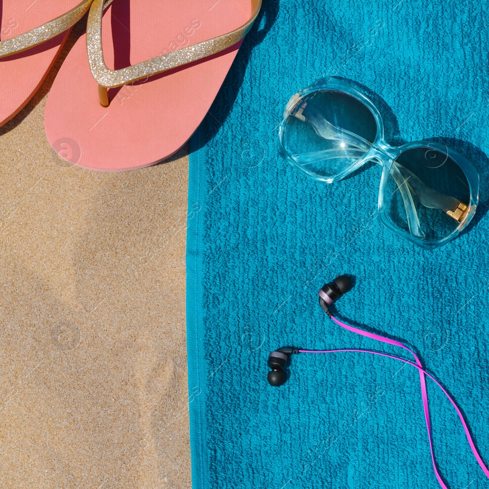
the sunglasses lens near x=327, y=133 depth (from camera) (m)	0.387
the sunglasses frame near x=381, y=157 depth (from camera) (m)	0.386
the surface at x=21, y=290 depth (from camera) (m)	0.404
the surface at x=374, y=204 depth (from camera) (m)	0.396
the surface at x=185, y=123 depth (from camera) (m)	0.397
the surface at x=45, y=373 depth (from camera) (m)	0.399
